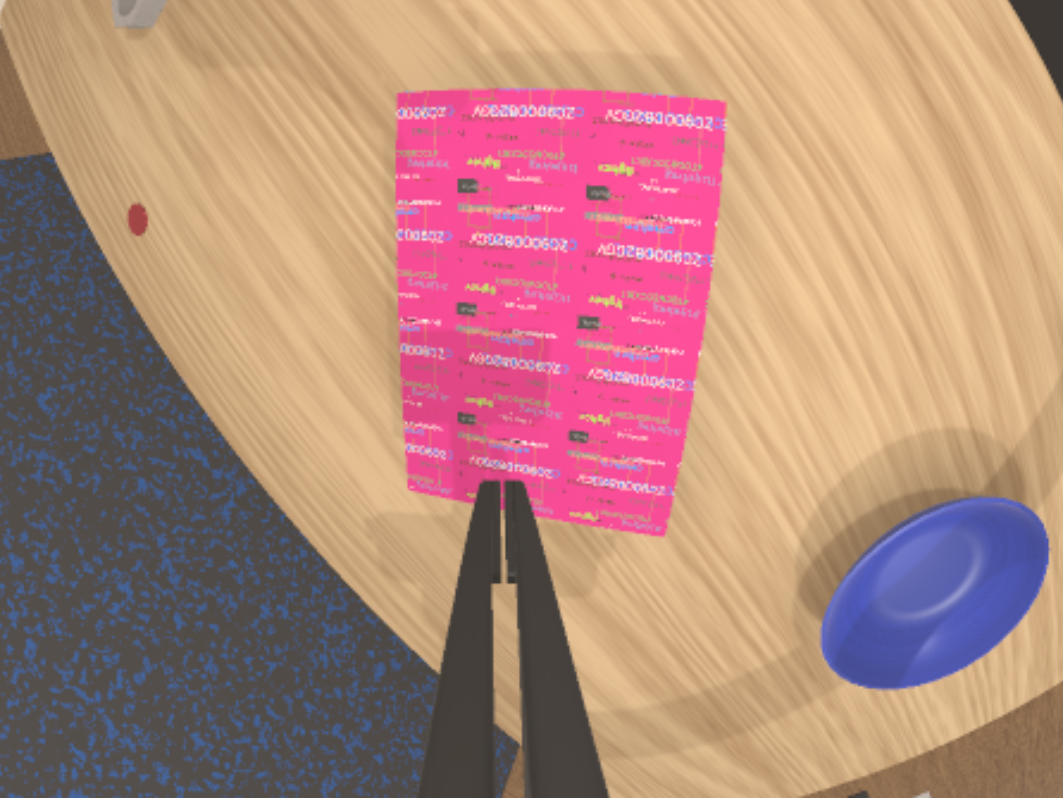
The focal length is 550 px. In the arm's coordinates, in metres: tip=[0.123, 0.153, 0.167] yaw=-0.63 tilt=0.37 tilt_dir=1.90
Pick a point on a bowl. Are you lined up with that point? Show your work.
Bowl: pixel (935, 591)
Going straight down, the gripper lands at: (572, 352)
Error right in the picture ≈ 0.249 m
Error up in the picture ≈ -0.144 m
Picture right, in the arm's axes = (cos(yaw), sin(yaw)) = (cos(-0.63), sin(-0.63)) = (0.808, -0.589)
Picture up, in the arm's axes = (-sin(yaw), cos(yaw)) = (0.589, 0.808)
Move = error right × picture right + error up × picture up = 0.249 × (0.808, -0.589) + (-0.144) × (0.589, 0.808) = (0.116, -0.263) m
Goal = tip + move = (0.123, 0.153) + (0.116, -0.263) = (0.239, -0.110) m
Distance to move = √(0.116² + (-0.263)²) = 0.287 m
Lined up (within 0.02 m)? 0.287 ≥ 0.02, so no
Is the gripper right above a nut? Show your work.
Nut: pixel (146, 5)
Going straight down, the gripper lands at: (572, 352)
Error right in the picture ≈ -0.285 m
Error up in the picture ≈ 0.213 m
Picture right, in the arm's axes = (cos(yaw), sin(yaw)) = (cos(-0.63), sin(-0.63)) = (0.808, -0.589)
Picture up, in the arm's axes = (-sin(yaw), cos(yaw)) = (0.589, 0.808)
Move = error right × picture right + error up × picture up = -0.285 × (0.808, -0.589) + 0.213 × (0.589, 0.808) = (-0.105, 0.340) m
Goal = tip + move = (0.123, 0.153) + (-0.105, 0.340) = (0.018, 0.493) m
Distance to move = √((-0.105)² + 0.340²) = 0.356 m
Lined up (within 0.02 m)? 0.356 ≥ 0.02, so no
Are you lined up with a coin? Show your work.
Coin: pixel (137, 220)
Going straight down, the gripper lands at: (572, 352)
Error right in the picture ≈ -0.322 m
Error up in the picture ≈ 0.061 m
Picture right, in the arm's axes = (cos(yaw), sin(yaw)) = (cos(-0.63), sin(-0.63)) = (0.808, -0.589)
Picture up, in the arm's axes = (-sin(yaw), cos(yaw)) = (0.589, 0.808)
Move = error right × picture right + error up × picture up = -0.322 × (0.808, -0.589) + 0.061 × (0.589, 0.808) = (-0.224, 0.239) m
Goal = tip + move = (0.123, 0.153) + (-0.224, 0.239) = (-0.101, 0.392) m
Distance to move = √((-0.224)² + 0.239²) = 0.328 m
Lined up (within 0.02 m)? 0.328 ≥ 0.02, so no
